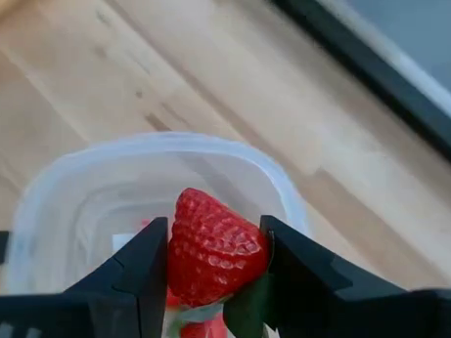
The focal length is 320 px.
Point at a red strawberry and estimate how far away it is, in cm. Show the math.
Pixel: (218, 244)
Endpoints: (208, 303), (227, 207)
Apparent span = sqrt((227 - 208)^2 + (303 - 207)^2) = 98 px
Actual span: about 2.8 cm
Distance = focal length * actual span / apparent span = 320 * 2.8 / 98 = 9.1 cm
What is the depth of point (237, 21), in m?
0.25
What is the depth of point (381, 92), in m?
0.24
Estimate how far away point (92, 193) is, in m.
0.23
